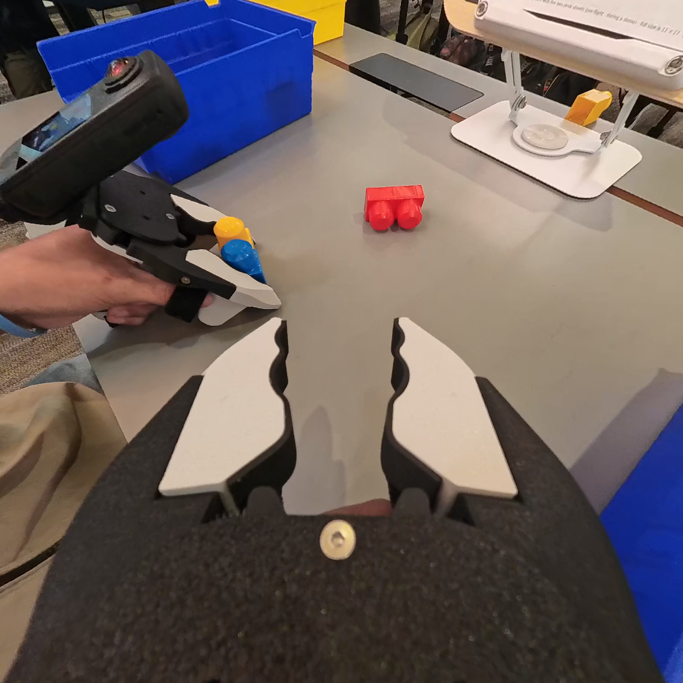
Input: Which of the two, pixel <365, 103> or pixel <19, 620>, is further from the camera? Format: JSON
Output: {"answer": "pixel <365, 103>"}
Input: Which of the two, pixel <600, 330> or pixel <90, 63>, is further from the camera? Format: JSON
Output: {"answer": "pixel <90, 63>"}
Input: Which of the two, pixel <485, 370> or pixel <357, 10>, is further from the camera? Format: JSON
Output: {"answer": "pixel <357, 10>"}
Input: Give me the depth of pixel <557, 178>. I need it in inches. Format: JSON
Output: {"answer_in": 14.7}
Input: Tell me how far it is between pixel <19, 620> and pixel <90, 63>. I need it in inches. Format: JSON
Output: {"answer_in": 24.2}
